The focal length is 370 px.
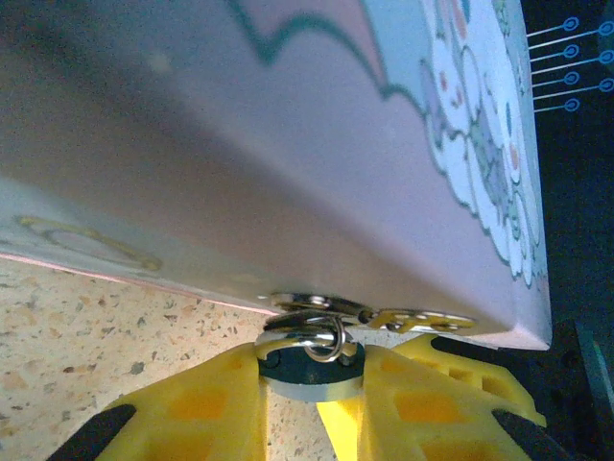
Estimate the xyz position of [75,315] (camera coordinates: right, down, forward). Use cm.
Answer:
(-5.4, 2.0, 8.7)

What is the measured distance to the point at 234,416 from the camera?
0.198ft

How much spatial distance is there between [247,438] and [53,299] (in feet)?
0.178

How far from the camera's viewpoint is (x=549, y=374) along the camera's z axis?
13.4 centimetres

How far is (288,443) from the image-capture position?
0.150 meters

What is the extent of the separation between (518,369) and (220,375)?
10.5cm

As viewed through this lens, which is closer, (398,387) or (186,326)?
(398,387)

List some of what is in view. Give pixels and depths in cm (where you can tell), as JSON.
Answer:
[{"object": "padlock", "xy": [309, 363], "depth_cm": 8.0}, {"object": "lavender cartoon box", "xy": [317, 144]}]

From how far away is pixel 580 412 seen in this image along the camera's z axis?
4.87 inches

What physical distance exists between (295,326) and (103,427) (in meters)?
0.036

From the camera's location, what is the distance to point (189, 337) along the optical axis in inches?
4.43

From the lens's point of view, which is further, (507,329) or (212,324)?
(212,324)

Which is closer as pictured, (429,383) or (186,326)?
(429,383)

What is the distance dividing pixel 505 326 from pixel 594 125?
578mm

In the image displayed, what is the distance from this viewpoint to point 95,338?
9.1 cm

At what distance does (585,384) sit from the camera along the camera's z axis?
127mm

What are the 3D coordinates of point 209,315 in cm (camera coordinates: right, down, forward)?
(-3.1, 2.7, 11.9)

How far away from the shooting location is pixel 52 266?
3.23 inches
